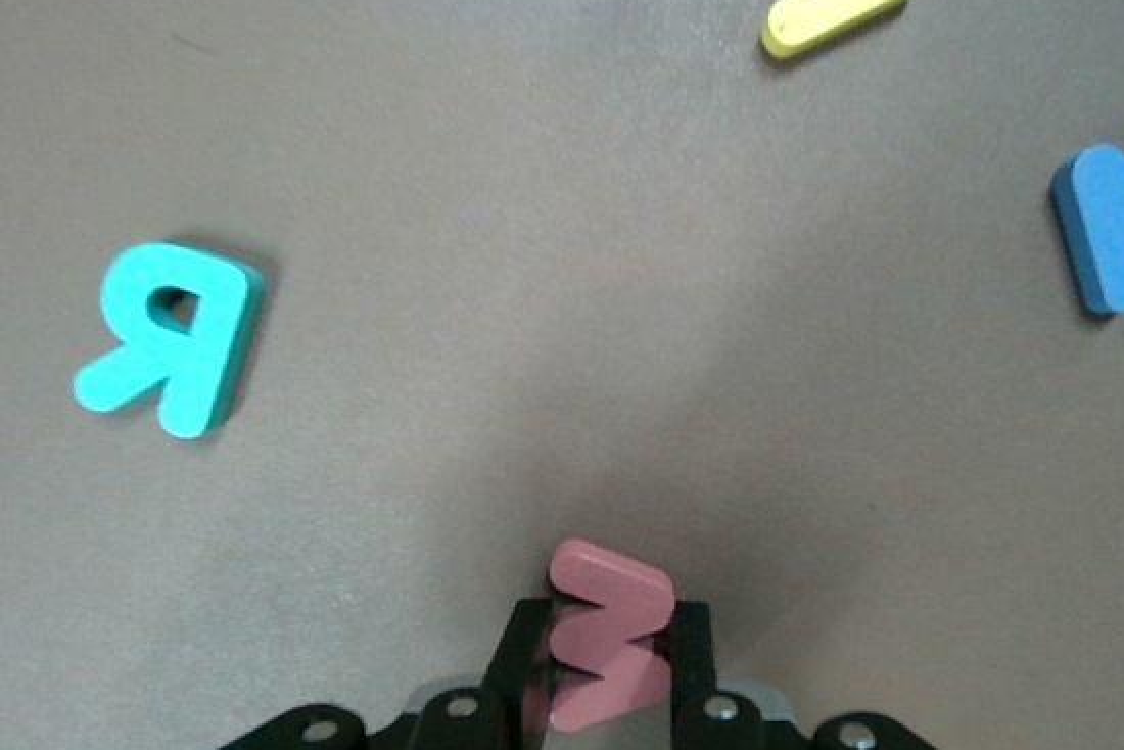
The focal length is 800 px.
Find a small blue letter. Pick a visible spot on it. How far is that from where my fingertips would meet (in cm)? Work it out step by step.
Where the fingertips would meet: at (610, 671), depth ~ 16.4 cm
Small blue letter: at (197, 358), depth ~ 14.7 cm
Ahead = object depth - fingertip depth = 14.7 - 16.4 = -1.7 cm
Right of the fingertips ~ -7.6 cm
Down from the fingertips ~ -6.5 cm
Distance = sqrt(ahead**2 + right**2 + down**2) = sqrt((-1.7)**2 + (-7.6)**2 + (-6.5)**2) = 10.1 cm
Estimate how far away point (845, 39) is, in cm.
15.3
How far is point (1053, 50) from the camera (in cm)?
15.5
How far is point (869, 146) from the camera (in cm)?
15.5
